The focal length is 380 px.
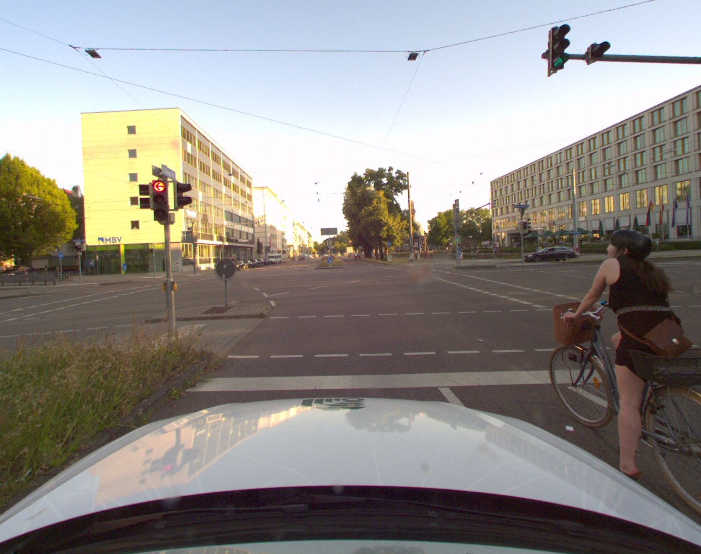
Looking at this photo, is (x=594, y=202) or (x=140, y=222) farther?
(x=594, y=202)

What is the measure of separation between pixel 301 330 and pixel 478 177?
1778 centimetres

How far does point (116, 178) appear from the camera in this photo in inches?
2005

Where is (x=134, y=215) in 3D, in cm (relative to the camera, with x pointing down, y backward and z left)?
(-838, -5129, 3026)

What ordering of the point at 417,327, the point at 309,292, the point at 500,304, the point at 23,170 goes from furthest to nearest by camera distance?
1. the point at 23,170
2. the point at 309,292
3. the point at 500,304
4. the point at 417,327

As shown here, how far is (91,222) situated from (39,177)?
8.56 m

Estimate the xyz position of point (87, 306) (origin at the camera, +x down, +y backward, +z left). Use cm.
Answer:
(115, -1469, 1045)

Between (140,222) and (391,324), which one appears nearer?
(391,324)

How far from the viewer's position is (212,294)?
16372 mm

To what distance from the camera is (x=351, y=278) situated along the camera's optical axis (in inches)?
904

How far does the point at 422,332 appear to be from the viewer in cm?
772

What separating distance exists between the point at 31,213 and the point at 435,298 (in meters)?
56.2

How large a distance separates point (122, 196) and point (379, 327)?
181ft

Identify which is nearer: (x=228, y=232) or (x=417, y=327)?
(x=417, y=327)

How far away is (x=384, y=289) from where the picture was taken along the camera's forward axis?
16.4m

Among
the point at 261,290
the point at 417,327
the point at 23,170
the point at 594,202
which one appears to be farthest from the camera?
the point at 594,202

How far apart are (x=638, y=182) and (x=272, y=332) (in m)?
81.2

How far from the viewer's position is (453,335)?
740 cm

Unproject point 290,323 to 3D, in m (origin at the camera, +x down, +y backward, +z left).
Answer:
(1.07, -9.08, 1.44)

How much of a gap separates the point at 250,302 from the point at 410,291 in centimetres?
620

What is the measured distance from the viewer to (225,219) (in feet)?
241

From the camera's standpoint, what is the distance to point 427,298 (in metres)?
13.4

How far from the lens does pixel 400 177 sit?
220ft
